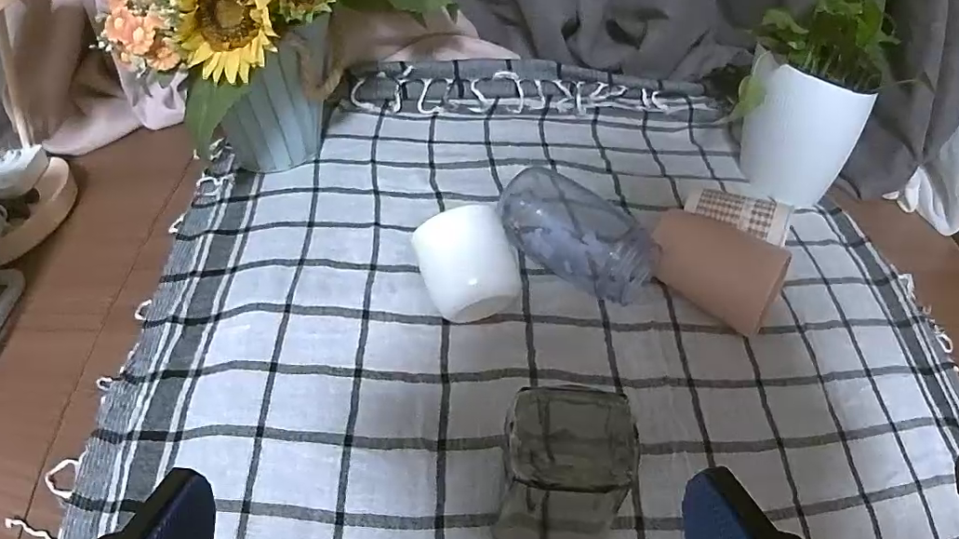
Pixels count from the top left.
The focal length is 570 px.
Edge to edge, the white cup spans 2.5 inches.
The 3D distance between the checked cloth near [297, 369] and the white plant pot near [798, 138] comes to 19.8 inches.
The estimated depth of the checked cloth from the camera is 15.3 inches.
